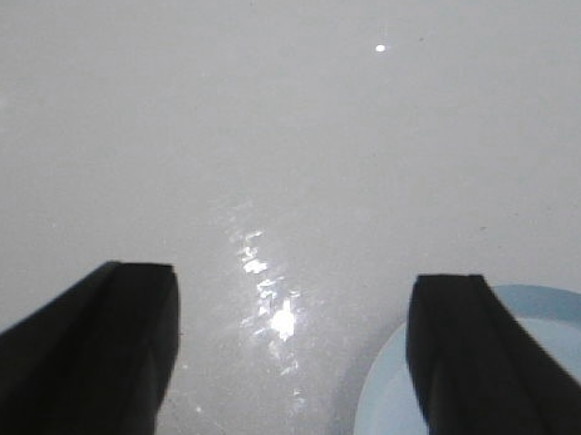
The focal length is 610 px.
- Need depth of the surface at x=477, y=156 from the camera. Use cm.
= 43.7
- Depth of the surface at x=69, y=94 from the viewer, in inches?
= 20.7
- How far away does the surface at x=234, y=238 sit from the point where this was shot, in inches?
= 16.2
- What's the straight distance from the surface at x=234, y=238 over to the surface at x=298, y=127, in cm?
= 11.2
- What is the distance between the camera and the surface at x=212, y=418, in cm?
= 34.1
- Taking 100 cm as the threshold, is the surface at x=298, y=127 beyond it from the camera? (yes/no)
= No.
